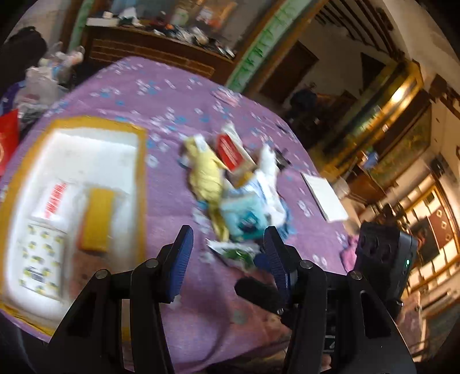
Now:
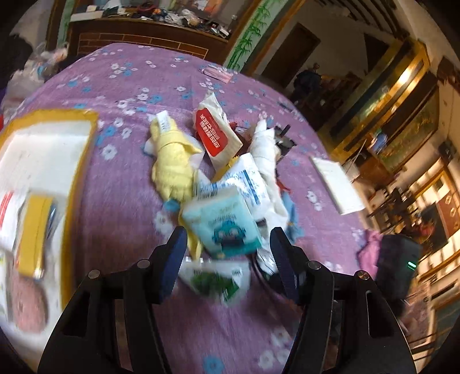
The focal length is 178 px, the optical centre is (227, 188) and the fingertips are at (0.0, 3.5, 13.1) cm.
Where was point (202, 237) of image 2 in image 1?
[230, 224]
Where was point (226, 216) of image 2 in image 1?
[249, 209]
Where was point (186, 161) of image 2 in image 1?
[217, 173]
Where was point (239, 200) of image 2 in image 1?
[257, 200]
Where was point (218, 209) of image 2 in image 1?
[244, 204]
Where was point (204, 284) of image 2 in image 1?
[231, 257]
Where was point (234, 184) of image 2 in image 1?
[253, 190]
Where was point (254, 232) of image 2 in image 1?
[264, 222]
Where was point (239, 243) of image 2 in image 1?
[254, 229]
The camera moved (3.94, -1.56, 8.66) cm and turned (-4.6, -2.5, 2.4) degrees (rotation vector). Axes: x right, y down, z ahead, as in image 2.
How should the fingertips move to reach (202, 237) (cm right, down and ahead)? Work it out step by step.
Match in image 1: (230, 224)
Lens distortion: small
With the camera's turn undone = (230, 224) rotated by (4.6, 2.5, -2.4) degrees = (239, 209)
Disparity in x = 239 - 202 = 37 px
Pixels from centre = 239 - 227 = 12 px
Depth = (focal length * move right - pixels from centre * move ahead) / disparity = (178 * 3.94 - 12 * 8.66) / 37 = (701.32 - 103.92) / 37 = 597.4 / 37 = 16.1 cm
Right of the camera: about -2.4 cm
Down from the camera: about 4.6 cm
From the fingertips = (right, down, depth) - fingertips = (-2.4, 4.6, 16.1) - (0.0, 3.5, 13.1) = (-2.4, 1.1, 3.0) cm
If I closed now, would that point be between the fingertips? no
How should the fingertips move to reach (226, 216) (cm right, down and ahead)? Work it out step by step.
Match in image 1: (249, 209)
Lens distortion: small
With the camera's turn undone = (249, 209) rotated by (4.6, 2.5, -2.4) degrees = (257, 194)
Disparity in x = 257 - 226 = 31 px
Pixels from centre = 257 - 227 = 30 px
Depth = (focal length * move right - pixels from centre * move ahead) / disparity = (178 * 3.94 - 30 * 8.66) / 31 = (701.32 - 259.8) / 31 = 441.52 / 31 = 14.2 cm
Right of the camera = (x - centre x) * depth / focal length = (226 - 227) * 14.2 / 178 = -0.1 cm
Down from the camera = (y - centre y) * depth / focal length = (216 - 188) * 14.2 / 178 = 2.2 cm
From the fingertips = (right, down, depth) - fingertips = (-0.1, 2.2, 14.2) - (0.0, 3.5, 13.1) = (-0.1, -1.3, 1.1) cm
If I closed now, would that point be between the fingertips? maybe
